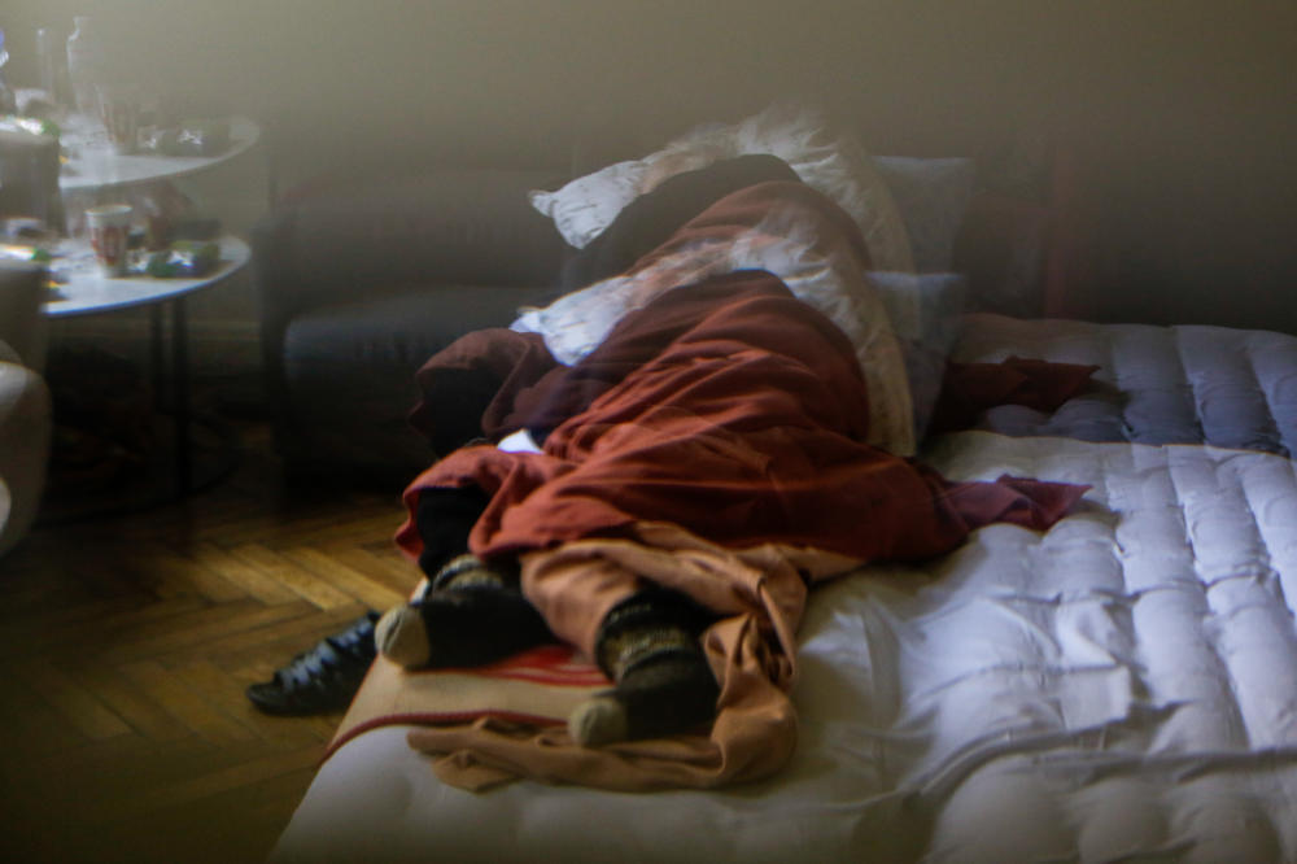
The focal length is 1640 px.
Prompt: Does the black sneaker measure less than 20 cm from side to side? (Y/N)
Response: Y.

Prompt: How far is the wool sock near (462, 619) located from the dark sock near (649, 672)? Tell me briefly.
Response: The distance is about 35 cm.

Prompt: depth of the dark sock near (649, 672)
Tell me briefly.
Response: It's 247 cm away.

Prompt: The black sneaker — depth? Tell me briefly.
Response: 251 cm from the camera.

